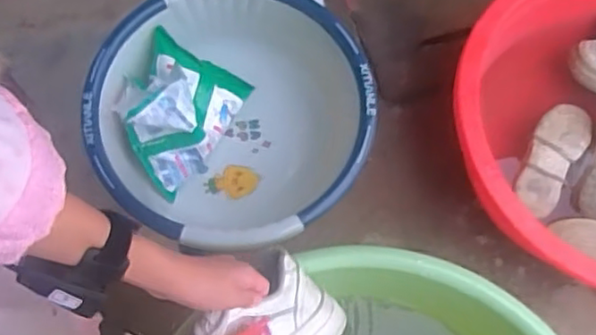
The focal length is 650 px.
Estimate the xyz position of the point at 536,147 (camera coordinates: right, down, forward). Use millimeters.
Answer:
(458, -35, 1300)

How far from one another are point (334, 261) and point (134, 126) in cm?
33.6

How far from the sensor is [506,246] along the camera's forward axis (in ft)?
4.465

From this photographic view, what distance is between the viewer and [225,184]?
35.50 inches

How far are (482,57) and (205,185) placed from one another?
0.611 metres

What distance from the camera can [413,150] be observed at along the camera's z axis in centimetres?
143.6

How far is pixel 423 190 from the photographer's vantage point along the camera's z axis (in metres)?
1.416

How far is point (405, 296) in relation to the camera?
0.728 m

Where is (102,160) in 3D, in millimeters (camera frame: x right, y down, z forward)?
(-238, -8, 773)

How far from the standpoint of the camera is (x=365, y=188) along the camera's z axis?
1.449m

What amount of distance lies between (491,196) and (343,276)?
1.735ft

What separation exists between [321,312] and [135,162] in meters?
0.367

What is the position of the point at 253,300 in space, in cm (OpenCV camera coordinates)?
(-4.1, 12.1, 57.9)

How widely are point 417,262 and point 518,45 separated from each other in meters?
0.745

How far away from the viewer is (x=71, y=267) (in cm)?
47.2

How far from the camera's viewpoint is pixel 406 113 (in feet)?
4.786

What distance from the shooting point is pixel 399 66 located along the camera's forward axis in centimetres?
149.8

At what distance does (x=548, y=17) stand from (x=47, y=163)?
44.69 inches
